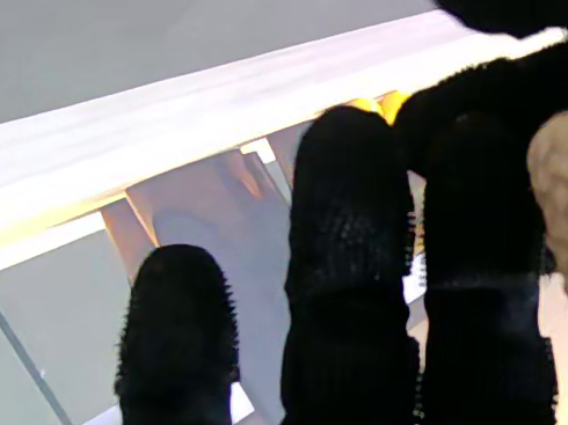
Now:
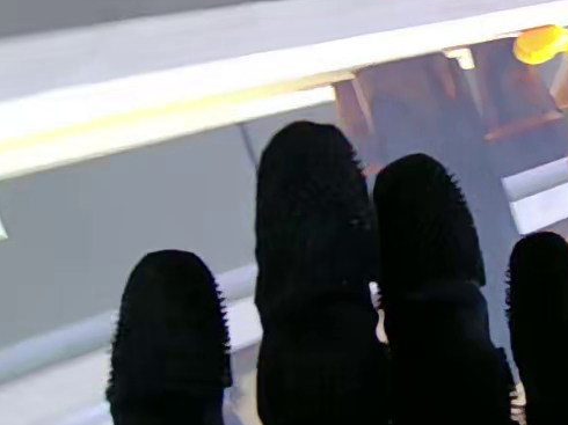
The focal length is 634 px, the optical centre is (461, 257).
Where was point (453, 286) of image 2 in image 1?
on the gripper
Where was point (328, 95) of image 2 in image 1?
[96, 224]
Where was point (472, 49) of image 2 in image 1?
[270, 139]
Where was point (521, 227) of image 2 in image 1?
hidden
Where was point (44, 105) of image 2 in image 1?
out of view
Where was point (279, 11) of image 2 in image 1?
[13, 133]
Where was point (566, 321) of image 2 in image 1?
moved
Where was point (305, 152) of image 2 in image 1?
on the gripper
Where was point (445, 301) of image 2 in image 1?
on the gripper
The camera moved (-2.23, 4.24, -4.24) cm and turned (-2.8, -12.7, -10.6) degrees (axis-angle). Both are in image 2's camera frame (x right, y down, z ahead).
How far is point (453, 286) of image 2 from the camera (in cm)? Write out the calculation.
Same point in image 1: it moves with the camera, so can't triangulate
Estimated depth ≈ 10.6 cm
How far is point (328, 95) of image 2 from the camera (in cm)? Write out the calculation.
Same point in image 1: (96, 224)
Lens distortion: small
With the camera's turn undone = (96, 224) rotated by (2.8, 12.7, 10.6) degrees = (276, 149)
Parallax in y = 149 − 95 = 54 px
Pixels from centre = 149 − 257 = -108 px
Depth = (focal length × move down − pixels from centre × move ahead) ÷ parallax = (634 × 4.24 − (-108) × (-4.24)) ÷ 54 = (2688.16 − 457.92) ÷ 54 = 2230.24 ÷ 54 = 41.3 cm
